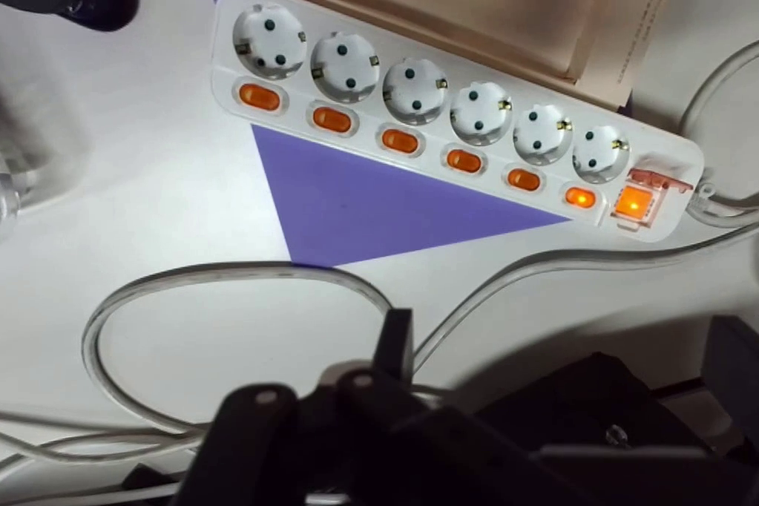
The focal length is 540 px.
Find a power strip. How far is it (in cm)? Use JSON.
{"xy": [323, 76], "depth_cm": 32.7}
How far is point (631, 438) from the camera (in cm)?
37.5
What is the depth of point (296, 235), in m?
0.385
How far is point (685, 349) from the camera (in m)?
0.479
